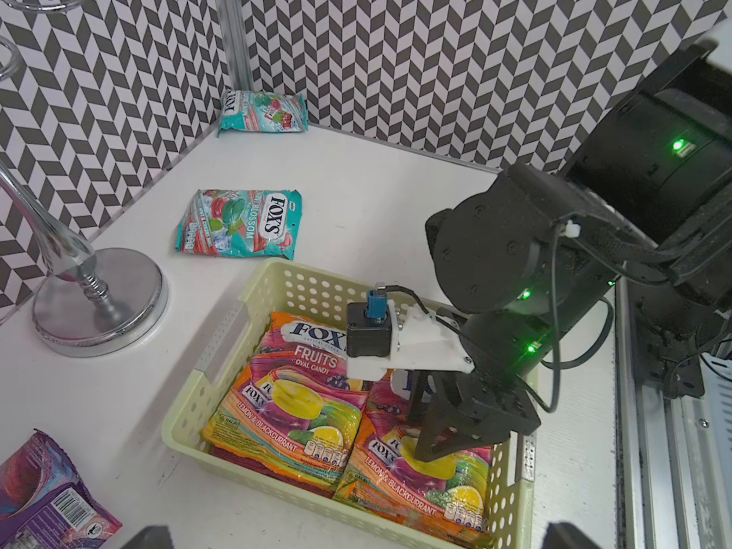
Input: Would the gripper still be short of the pale green basket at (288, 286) after advancing 770 millimeters in the direction it points?
Output: no
Input: Quick one: lateral offset from the jaws to the pale green basket?
Output: left by 53 millimeters
